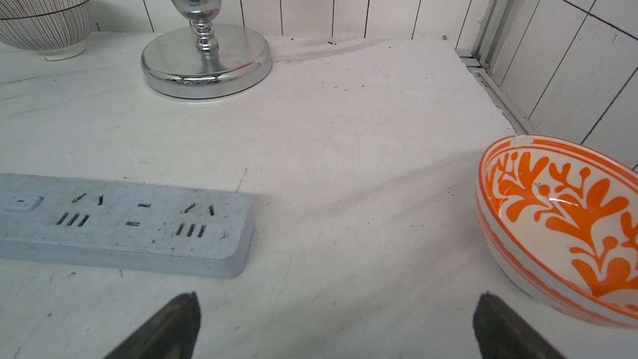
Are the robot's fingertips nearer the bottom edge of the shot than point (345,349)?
no
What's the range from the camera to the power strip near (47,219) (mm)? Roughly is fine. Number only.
181
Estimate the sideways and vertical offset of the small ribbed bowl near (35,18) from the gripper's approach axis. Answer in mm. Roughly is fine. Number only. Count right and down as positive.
[-325, -58]
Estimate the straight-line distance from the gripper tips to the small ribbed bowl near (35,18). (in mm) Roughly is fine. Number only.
426
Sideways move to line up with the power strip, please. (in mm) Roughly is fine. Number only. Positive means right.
-180
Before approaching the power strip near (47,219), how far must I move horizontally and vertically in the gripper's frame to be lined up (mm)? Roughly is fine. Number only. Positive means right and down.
[-180, 33]
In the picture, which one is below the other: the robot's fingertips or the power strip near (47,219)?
the robot's fingertips
